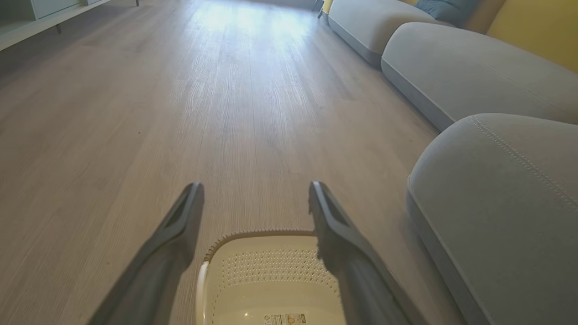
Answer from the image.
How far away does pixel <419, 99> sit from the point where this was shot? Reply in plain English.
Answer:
Pixel <419, 99> lies at roughly 1.345 m from the camera.
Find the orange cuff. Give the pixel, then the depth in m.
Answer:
There isn't an orange cuff in this view.
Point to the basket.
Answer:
<271, 268>
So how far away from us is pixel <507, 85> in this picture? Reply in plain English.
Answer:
Measured from the camera, pixel <507, 85> is 0.945 m away.
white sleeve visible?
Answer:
nope
